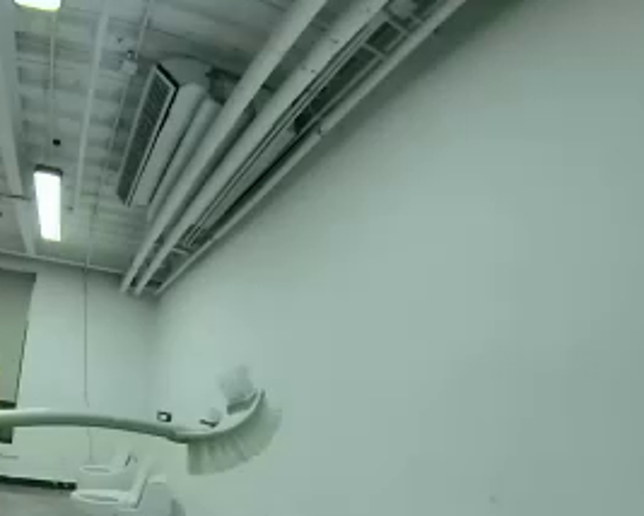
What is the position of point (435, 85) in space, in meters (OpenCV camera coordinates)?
(0.437, -0.636, 1.440)

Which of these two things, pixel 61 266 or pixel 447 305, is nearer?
pixel 447 305

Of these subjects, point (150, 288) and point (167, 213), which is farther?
point (150, 288)

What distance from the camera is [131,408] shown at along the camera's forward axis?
322.0cm

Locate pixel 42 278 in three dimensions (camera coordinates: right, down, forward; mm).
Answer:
(-2976, 60, 3250)

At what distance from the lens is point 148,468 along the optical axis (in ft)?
6.739

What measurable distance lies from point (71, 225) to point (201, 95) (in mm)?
2234

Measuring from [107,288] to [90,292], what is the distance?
207 mm

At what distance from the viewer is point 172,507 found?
6.822ft

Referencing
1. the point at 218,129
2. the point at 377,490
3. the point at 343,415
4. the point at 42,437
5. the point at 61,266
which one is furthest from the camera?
the point at 61,266

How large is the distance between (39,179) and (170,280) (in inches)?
71.62

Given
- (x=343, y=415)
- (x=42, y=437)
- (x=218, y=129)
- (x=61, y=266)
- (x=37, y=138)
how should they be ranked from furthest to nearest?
(x=61, y=266)
(x=42, y=437)
(x=37, y=138)
(x=218, y=129)
(x=343, y=415)

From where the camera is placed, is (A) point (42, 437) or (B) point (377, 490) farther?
(A) point (42, 437)

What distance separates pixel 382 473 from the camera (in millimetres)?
1075

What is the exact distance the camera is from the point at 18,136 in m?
1.808

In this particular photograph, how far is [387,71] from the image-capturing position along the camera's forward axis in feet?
4.963

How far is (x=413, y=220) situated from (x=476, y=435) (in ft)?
2.354

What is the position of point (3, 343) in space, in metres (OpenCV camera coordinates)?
(-3.220, 0.717, 2.751)

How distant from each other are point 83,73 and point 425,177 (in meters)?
1.739

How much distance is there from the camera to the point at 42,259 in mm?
3316

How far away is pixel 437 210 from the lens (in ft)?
4.228

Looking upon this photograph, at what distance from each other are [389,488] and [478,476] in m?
0.298

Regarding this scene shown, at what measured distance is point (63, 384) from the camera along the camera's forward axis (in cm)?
292.7
